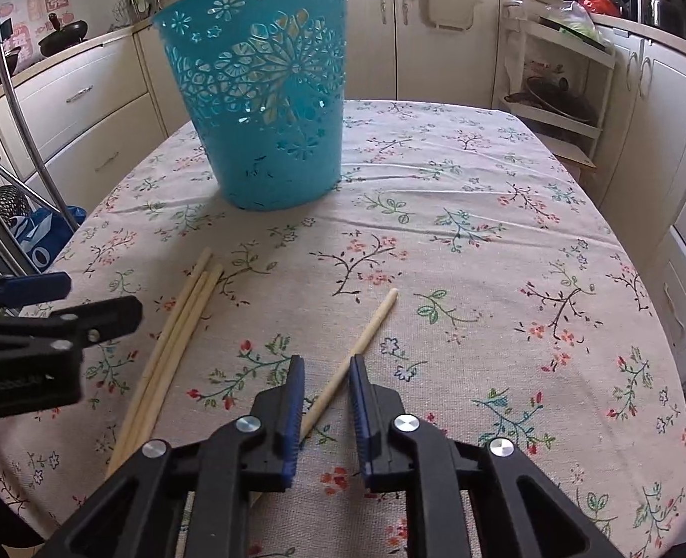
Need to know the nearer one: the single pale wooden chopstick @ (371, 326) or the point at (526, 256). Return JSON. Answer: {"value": "single pale wooden chopstick @ (371, 326)"}
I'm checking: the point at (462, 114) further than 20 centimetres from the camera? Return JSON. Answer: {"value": true}
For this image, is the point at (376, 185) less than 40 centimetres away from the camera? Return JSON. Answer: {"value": true}
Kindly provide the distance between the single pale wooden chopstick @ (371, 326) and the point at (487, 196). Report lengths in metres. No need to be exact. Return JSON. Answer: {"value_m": 0.15}
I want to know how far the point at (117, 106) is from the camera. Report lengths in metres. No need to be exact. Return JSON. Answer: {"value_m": 0.91}
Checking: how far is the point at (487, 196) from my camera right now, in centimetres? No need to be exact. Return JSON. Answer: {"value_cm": 22}
